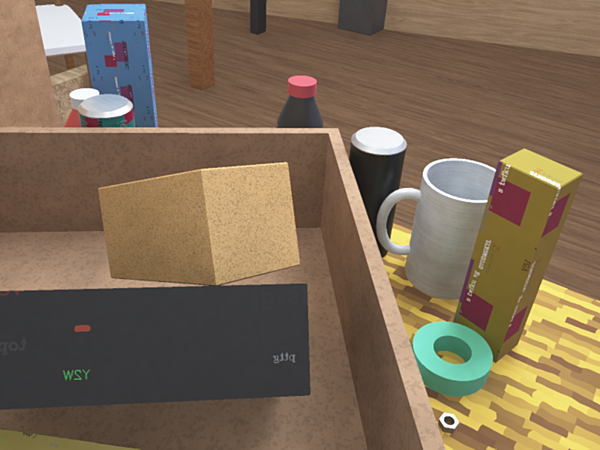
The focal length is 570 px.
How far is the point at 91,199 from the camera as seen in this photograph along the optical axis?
23.49 inches

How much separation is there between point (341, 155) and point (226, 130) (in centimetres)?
11.9

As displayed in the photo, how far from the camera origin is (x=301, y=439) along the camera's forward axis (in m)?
0.424

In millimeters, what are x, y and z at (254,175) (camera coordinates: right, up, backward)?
(-30, 32, -374)

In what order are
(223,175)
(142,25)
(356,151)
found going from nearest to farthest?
(223,175), (356,151), (142,25)

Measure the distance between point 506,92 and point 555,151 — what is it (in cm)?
58.2

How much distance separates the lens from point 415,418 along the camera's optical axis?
1.000 ft

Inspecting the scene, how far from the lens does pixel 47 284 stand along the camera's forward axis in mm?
547

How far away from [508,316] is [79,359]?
330 millimetres

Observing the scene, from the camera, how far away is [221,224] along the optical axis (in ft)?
1.164

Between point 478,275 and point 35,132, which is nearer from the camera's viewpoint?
point 478,275

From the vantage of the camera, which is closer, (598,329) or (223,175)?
(223,175)

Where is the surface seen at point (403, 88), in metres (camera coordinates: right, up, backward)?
(0.476, 0.628, -2.650)

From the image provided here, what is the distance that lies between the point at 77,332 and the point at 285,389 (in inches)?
4.54

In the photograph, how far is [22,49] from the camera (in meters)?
0.862

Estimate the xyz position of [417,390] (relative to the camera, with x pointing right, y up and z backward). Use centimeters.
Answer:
(6.5, -9.2, -32.0)

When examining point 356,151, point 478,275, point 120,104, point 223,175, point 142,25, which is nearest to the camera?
point 223,175

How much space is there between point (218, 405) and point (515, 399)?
0.786 ft

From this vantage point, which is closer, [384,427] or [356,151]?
[384,427]

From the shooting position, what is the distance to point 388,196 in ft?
1.783

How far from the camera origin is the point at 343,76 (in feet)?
8.982

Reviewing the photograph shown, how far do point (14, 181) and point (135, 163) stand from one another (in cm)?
12.3

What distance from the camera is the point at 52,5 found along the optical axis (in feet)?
6.102
